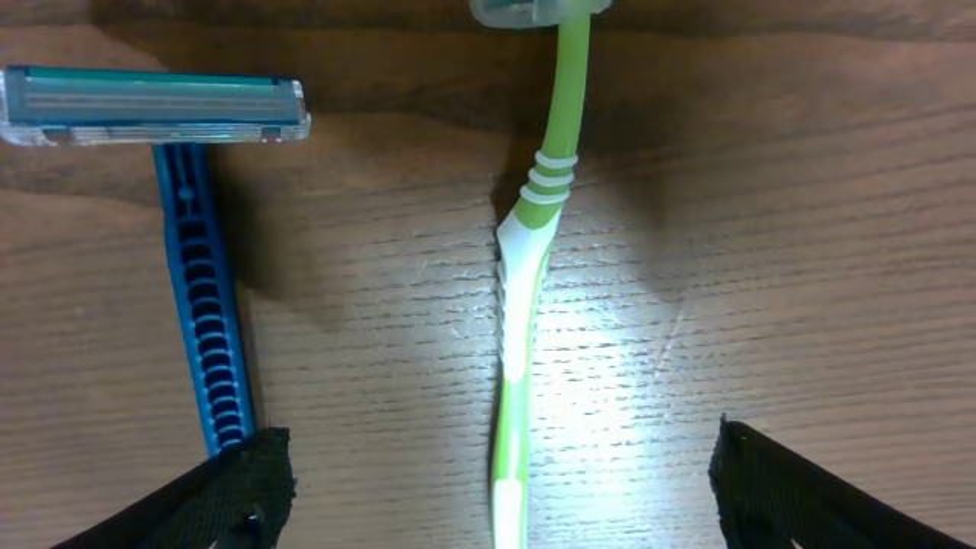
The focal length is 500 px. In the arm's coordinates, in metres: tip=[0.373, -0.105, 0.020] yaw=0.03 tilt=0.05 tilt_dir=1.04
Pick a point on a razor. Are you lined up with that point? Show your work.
Razor: at (194, 275)
Spot straight below the gripper: (484, 363)
Offset right in the picture: about -0.060 m
Offset up in the picture: about 0.028 m
Picture right, in the arm's axes = (cos(yaw), sin(yaw)) = (cos(0.03), sin(0.03)) = (1.000, 0.030)
Picture up, in the arm's axes = (-sin(yaw), cos(yaw)) = (-0.030, 1.000)
Move = offset right * picture right + offset up * picture up = -0.060 * (1.000, 0.030) + 0.028 * (-0.030, 1.000) = (-0.061, 0.026) m
New position = tip + move = (0.373, -0.105) + (-0.061, 0.026) = (0.312, -0.079) m
Length of the move = sqrt((-0.061)^2 + 0.026^2) = 0.066 m
Lined up (within 0.02 m)? 0.066 >= 0.02, so no
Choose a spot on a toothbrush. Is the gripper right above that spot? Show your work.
Toothbrush: at (519, 330)
Spot straight below the gripper: (484, 363)
Offset right in the picture: about 0.007 m
Offset up in the picture: about 0.014 m
Picture right, in the arm's axes = (cos(yaw), sin(yaw)) = (cos(0.03), sin(0.03)) = (1.000, 0.030)
Picture up, in the arm's axes = (-sin(yaw), cos(yaw)) = (-0.030, 1.000)
Move = offset right * picture right + offset up * picture up = 0.007 * (1.000, 0.030) + 0.014 * (-0.030, 1.000) = (0.007, 0.014) m
New position = tip + move = (0.373, -0.105) + (0.007, 0.014) = (0.380, -0.091) m
Length of the move = sqrt(0.007^2 + 0.014^2) = 0.016 m
Lined up (within 0.02 m)? 0.016 < 0.02, so yes
